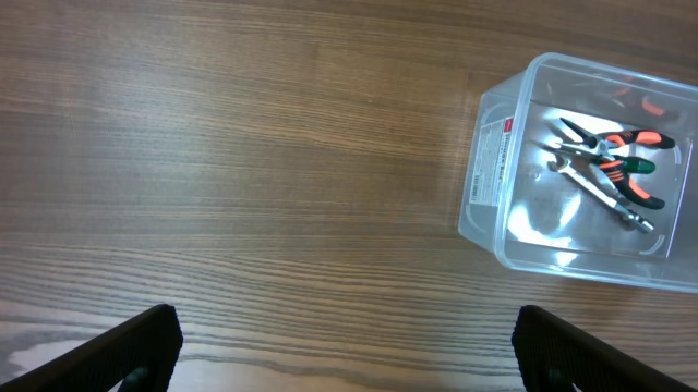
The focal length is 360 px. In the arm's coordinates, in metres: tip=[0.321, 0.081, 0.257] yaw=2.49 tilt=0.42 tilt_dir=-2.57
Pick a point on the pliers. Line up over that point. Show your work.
Pliers: pixel (616, 164)
Spot straight below the gripper: (309, 212)
Gap right in the picture ≈ 0.350 m
Gap up in the picture ≈ 0.053 m
Picture right, in the arm's axes = (cos(yaw), sin(yaw)) = (cos(2.49), sin(2.49)) = (-0.795, 0.606)
Picture up, in the arm's axes = (-sin(yaw), cos(yaw)) = (-0.606, -0.795)
Move = gap right * picture right + gap up * picture up = 0.350 * (-0.795, 0.606) + 0.053 * (-0.606, -0.795) = (-0.310, 0.170) m
Target = tip + move = (0.321, 0.081) + (-0.310, 0.170) = (0.011, 0.251) m
Length of the move = sqrt((-0.310)^2 + 0.170^2) = 0.354 m
Lined up before moving (within 0.02 m)? 0.354 >= 0.02, so no
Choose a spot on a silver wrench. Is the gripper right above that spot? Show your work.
Silver wrench: pixel (563, 168)
Spot straight below the gripper: (309, 212)
Gap right in the picture ≈ 0.293 m
Gap up in the picture ≈ 0.049 m
Picture right, in the arm's axes = (cos(yaw), sin(yaw)) = (cos(2.49), sin(2.49)) = (-0.795, 0.606)
Picture up, in the arm's axes = (-sin(yaw), cos(yaw)) = (-0.606, -0.795)
Move = gap right * picture right + gap up * picture up = 0.293 * (-0.795, 0.606) + 0.049 * (-0.606, -0.795) = (-0.263, 0.139) m
Target = tip + move = (0.321, 0.081) + (-0.263, 0.139) = (0.058, 0.220) m
Length of the move = sqrt((-0.263)^2 + 0.139^2) = 0.297 m
Lined up (within 0.02 m)? 0.297 >= 0.02, so no
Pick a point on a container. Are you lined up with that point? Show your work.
Container: pixel (549, 230)
Spot straight below the gripper: (309, 212)
Gap right in the picture ≈ 0.279 m
Gap up in the picture ≈ -0.024 m
Picture right, in the arm's axes = (cos(yaw), sin(yaw)) = (cos(2.49), sin(2.49)) = (-0.795, 0.606)
Picture up, in the arm's axes = (-sin(yaw), cos(yaw)) = (-0.606, -0.795)
Move = gap right * picture right + gap up * picture up = 0.279 * (-0.795, 0.606) + (-0.024) * (-0.606, -0.795) = (-0.207, 0.188) m
Target = tip + move = (0.321, 0.081) + (-0.207, 0.188) = (0.114, 0.269) m
Length of the move = sqrt((-0.207)^2 + 0.188^2) = 0.280 m
Lined up (within 0.02 m)? 0.280 >= 0.02, so no
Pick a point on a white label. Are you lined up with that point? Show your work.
White label: pixel (495, 131)
Spot straight below the gripper: (309, 212)
Gap right in the picture ≈ 0.176 m
Gap up in the picture ≈ 0.083 m
Picture right, in the arm's axes = (cos(yaw), sin(yaw)) = (cos(2.49), sin(2.49)) = (-0.795, 0.606)
Picture up, in the arm's axes = (-sin(yaw), cos(yaw)) = (-0.606, -0.795)
Move = gap right * picture right + gap up * picture up = 0.176 * (-0.795, 0.606) + 0.083 * (-0.606, -0.795) = (-0.190, 0.041) m
Target = tip + move = (0.321, 0.081) + (-0.190, 0.041) = (0.131, 0.122) m
Length of the move = sqrt((-0.190)^2 + 0.041^2) = 0.194 m
Lined up (within 0.02 m)? 0.194 >= 0.02, so no
